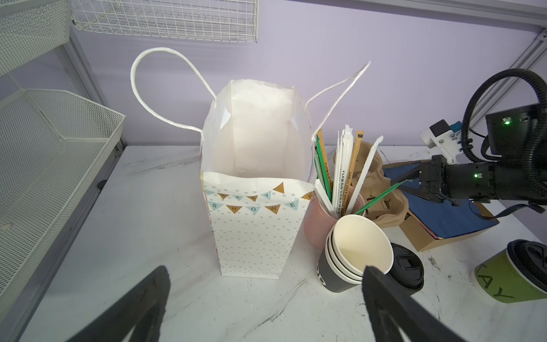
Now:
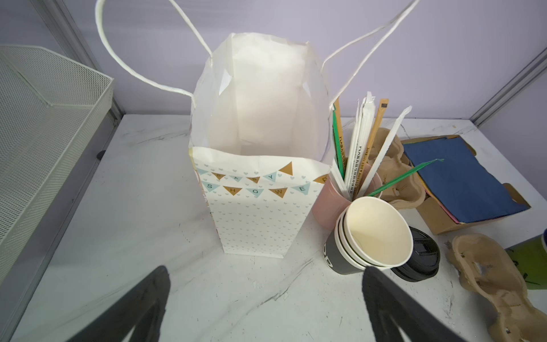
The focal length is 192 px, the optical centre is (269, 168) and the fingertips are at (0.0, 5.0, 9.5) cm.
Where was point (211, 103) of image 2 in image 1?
[214, 136]
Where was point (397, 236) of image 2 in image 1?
[380, 251]
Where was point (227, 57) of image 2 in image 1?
[227, 98]
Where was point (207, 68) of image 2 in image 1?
[212, 108]
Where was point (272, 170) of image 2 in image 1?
[267, 189]
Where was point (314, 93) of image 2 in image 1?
[300, 126]
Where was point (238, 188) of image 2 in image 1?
[238, 206]
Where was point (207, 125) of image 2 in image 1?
[211, 154]
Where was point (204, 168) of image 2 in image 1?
[212, 189]
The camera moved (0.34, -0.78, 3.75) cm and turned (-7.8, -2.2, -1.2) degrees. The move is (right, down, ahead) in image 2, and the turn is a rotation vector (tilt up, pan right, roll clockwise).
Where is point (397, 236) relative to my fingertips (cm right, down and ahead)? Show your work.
Match in image 1: (380, 251)
Lens distortion: small, but non-square pixels can throw off triangulation
Estimated depth ≈ 26.9 cm
Right of the camera ≈ 18.0 cm
Down from the camera ≈ 9.0 cm
Offset = (right, down, depth) - fingertips = (18.0, 9.0, 26.9) - (0.0, 5.0, 9.5) = (18.0, 4.0, 17.4) cm
If I closed now, would that point be between the fingertips? no
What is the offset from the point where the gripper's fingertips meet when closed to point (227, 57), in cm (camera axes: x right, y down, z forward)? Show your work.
Match in image 1: (227, 98)
Lens distortion: small
With the camera's turn undone = (227, 98) rotated by (7.8, 2.2, 1.2) degrees = (234, 66)
Shift in y = 66 - 57 = 9 px, too small to triangulate
Estimated depth ≈ 26.7 cm
Right of the camera ≈ -5.8 cm
Down from the camera ≈ -14.5 cm
Offset = (right, down, depth) - fingertips = (-5.8, -14.5, 26.7) - (0.0, 5.0, 9.5) = (-5.8, -19.5, 17.2) cm
If I closed now, would that point be between the fingertips? no
